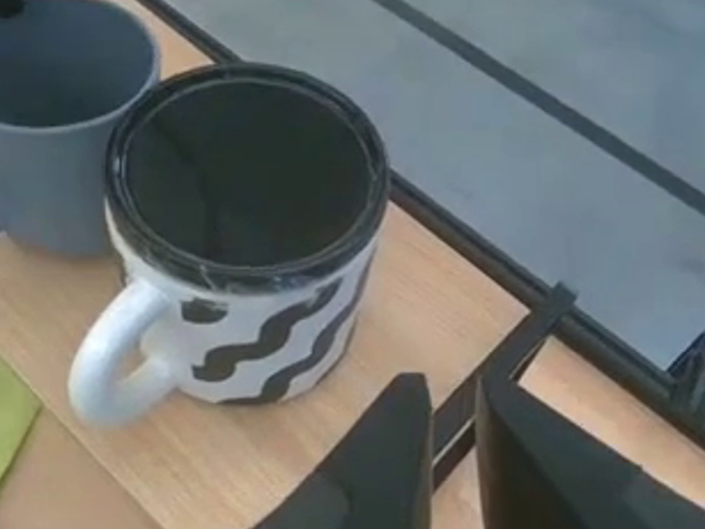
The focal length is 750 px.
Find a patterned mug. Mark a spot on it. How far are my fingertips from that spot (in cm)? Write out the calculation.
Where the fingertips would meet: at (470, 416), depth ≈ 10.9 cm
Patterned mug: at (246, 157), depth ≈ 27.8 cm
Forward = object depth - fingertip depth = 27.8 - 10.9 = 16.9 cm
Right of the fingertips ≈ -6.7 cm
Down from the fingertips ≈ -6.7 cm
Straight-line distance = √(forward² + right² + down²) = √(16.9² + (-6.7)² + (-6.7)²) = 19.4 cm
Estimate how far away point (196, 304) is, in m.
0.251
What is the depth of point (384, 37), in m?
2.028
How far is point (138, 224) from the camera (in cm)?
25.2
